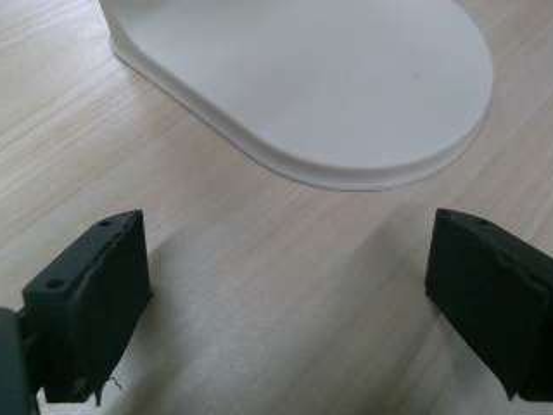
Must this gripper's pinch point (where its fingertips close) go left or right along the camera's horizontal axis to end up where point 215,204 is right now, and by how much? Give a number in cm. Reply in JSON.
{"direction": "left", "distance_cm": 2.2}

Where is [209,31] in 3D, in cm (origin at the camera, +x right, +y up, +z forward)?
(-2.6, 6.8, 14.3)

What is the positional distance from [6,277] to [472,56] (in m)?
0.181

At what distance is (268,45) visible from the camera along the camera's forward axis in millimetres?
142

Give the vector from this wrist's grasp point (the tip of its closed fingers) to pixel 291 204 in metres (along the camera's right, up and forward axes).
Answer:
(0.003, 0.008, 0.010)

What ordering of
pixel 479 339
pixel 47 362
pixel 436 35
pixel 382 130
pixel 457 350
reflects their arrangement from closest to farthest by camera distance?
pixel 47 362
pixel 479 339
pixel 457 350
pixel 382 130
pixel 436 35

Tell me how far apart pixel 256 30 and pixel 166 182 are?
70 mm

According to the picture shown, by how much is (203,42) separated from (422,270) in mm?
112

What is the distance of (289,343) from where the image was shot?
10.5 centimetres

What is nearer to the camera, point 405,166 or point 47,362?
point 47,362

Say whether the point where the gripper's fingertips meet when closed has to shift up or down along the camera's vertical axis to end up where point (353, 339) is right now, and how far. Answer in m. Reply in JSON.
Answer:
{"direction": "down", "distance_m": 0.030}

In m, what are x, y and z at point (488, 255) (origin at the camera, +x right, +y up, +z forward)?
(0.042, -0.009, 0.077)

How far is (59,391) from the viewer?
0.059m

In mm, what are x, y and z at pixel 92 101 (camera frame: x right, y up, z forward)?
(-69, 40, 137)

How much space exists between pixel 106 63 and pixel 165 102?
3.3 centimetres

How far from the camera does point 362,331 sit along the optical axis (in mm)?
108

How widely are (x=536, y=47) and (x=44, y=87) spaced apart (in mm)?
200

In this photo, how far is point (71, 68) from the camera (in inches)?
5.63

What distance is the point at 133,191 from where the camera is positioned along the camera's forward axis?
4.79 inches

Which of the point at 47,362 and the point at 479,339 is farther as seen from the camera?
the point at 479,339

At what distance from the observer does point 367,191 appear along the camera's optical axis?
128 millimetres

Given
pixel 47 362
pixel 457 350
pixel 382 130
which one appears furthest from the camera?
pixel 382 130

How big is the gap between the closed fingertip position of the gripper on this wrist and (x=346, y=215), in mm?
23

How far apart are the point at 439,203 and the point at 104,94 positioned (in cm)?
12.7

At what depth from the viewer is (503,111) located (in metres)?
0.146

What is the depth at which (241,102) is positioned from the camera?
130mm
